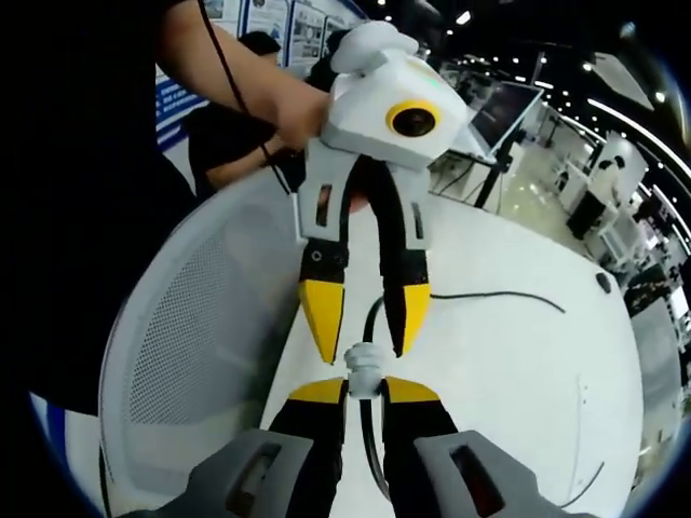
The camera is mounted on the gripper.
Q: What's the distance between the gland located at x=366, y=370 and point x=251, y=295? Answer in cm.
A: 22.1
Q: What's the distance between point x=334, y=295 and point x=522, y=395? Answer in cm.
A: 36.1
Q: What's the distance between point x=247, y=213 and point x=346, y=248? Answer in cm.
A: 19.8
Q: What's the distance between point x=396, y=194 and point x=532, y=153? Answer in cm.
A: 556.3
